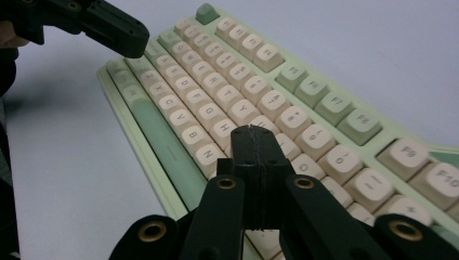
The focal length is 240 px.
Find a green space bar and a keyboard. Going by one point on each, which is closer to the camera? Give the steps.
Green space bar: at (182, 170), depth ~ 14.2 cm
Keyboard: at (215, 80), depth ~ 18.0 cm
Compare the depths: 14.2 < 18.0
Closer: green space bar
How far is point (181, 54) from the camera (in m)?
0.21
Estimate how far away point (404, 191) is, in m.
0.12
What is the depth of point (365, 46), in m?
0.23
